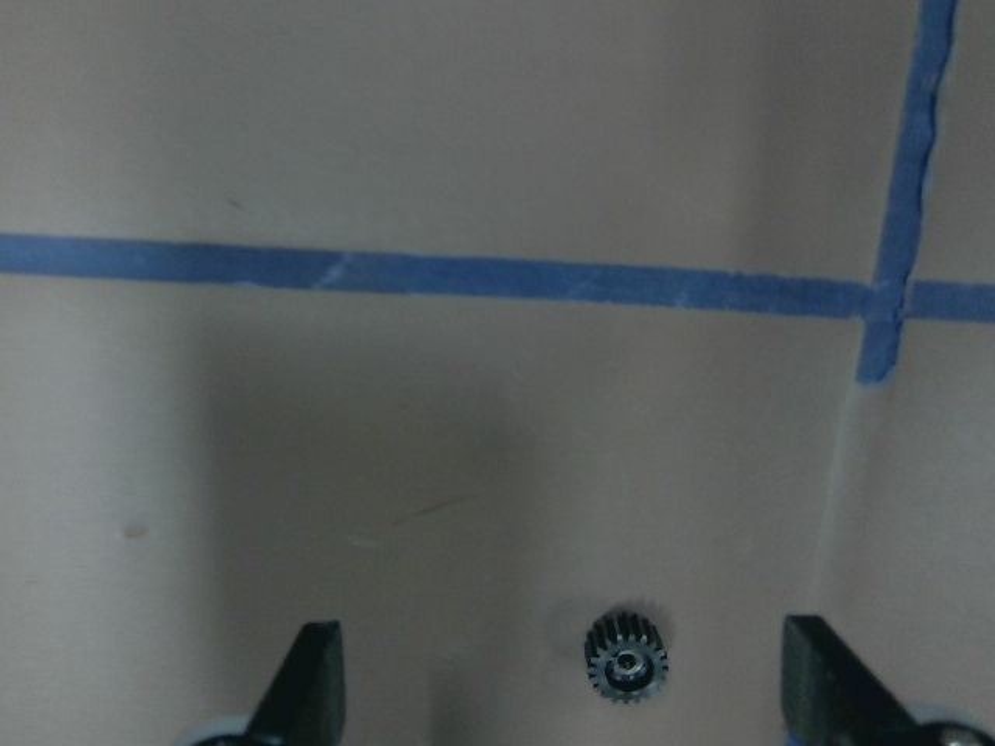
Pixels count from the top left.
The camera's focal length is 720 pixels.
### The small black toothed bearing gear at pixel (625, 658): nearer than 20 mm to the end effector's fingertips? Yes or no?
no

